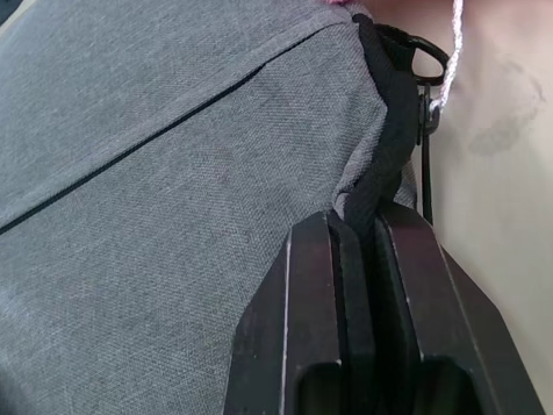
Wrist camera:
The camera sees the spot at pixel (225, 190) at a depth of 11 centimeters.
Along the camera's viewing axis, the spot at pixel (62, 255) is 14 centimeters out.
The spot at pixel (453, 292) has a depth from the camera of 6 centimeters.
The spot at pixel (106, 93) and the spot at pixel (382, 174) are 10 centimeters apart.
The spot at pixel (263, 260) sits 10 centimeters from the camera.
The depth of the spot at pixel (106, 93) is 15 centimeters.
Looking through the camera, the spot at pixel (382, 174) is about 9 centimeters away.
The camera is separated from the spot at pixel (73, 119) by 16 centimeters.
